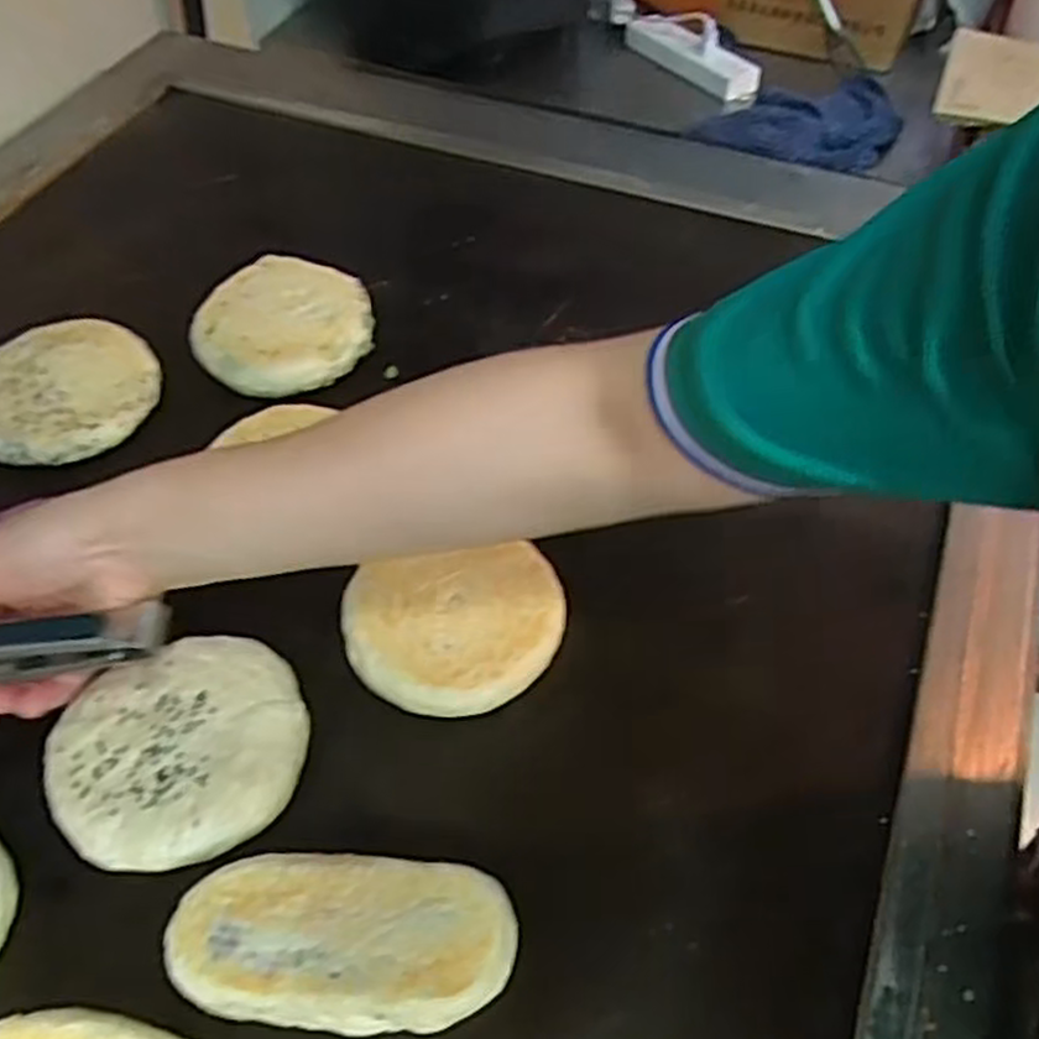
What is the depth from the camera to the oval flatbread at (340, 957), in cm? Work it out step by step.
Edges: (164, 940), (518, 953)
Physical size parallel to the image plane ≈ 15.4 cm
Apparent size = √((518 − 164)² + (953 − 940)²) = 354 px
Focal length ≈ 910 px
Depth = focal length × physical size ÷ apparent size = 910 × 15.4 ÷ 354 = 39.6 cm
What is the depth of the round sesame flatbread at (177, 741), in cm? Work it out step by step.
Edges: (42, 754), (307, 754)
Physical size parallel to the image plane ≈ 13.0 cm
Apparent size = 307 − 42 = 265 px
Depth = focal length × physical size ÷ apparent size = 910 × 13.0 ÷ 265 = 44.6 cm
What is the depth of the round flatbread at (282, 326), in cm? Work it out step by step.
Edges: (189, 324), (376, 323)
Physical size parallel to the image plane ≈ 12.9 cm
Apparent size = √((376 − 189)² + (324 − 323)²) = 187 px
Depth = focal length × physical size ÷ apparent size = 910 × 12.9 ÷ 187 = 62.8 cm
